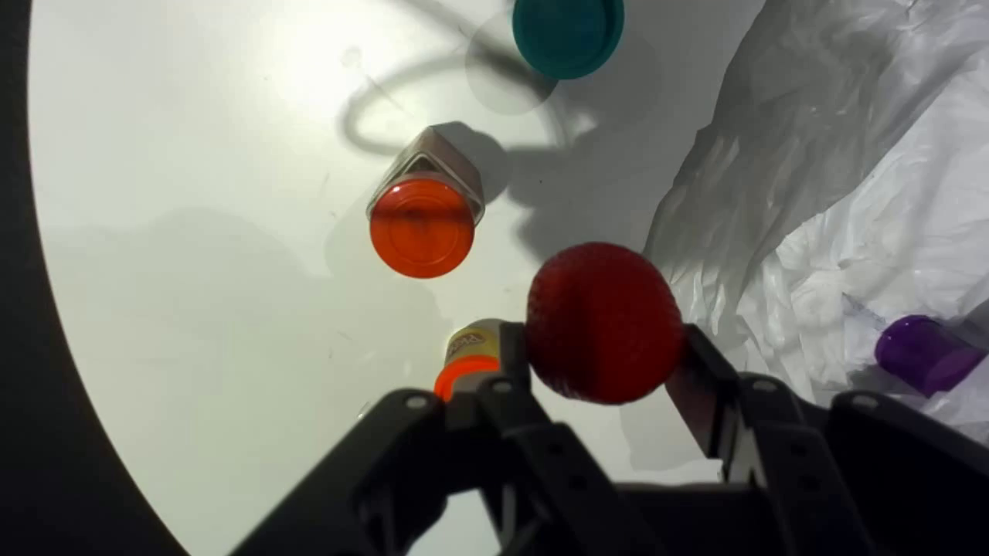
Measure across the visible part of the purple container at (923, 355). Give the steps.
True size ≈ 4.9 cm
Opposite edges: (907, 384), (946, 324)
Size in pixels = √((946 − 907)² + (384 − 324)²) = 72 px
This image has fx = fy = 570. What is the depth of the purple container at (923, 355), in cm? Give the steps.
Depth = focal length × true size / size in pixels = 570 × 4.9 / 72 = 38.8 cm
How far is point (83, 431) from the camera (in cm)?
38.8
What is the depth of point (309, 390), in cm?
38.3
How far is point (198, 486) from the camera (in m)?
0.410
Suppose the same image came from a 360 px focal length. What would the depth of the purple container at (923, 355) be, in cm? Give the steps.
Depth = focal length × true size / size in pixels = 360 × 4.9 / 72 = 24.5 cm
